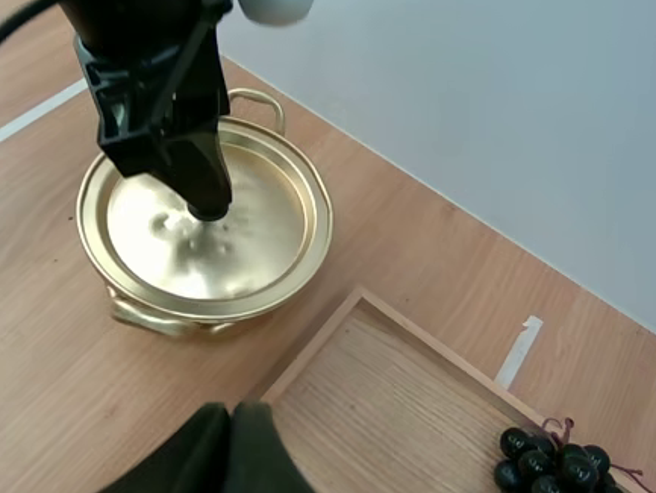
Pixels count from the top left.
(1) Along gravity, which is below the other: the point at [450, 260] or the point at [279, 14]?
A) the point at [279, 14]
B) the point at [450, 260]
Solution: B
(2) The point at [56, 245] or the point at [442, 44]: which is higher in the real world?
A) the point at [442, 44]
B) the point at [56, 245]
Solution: A
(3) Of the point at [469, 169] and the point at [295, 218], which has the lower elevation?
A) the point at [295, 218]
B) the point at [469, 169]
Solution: B
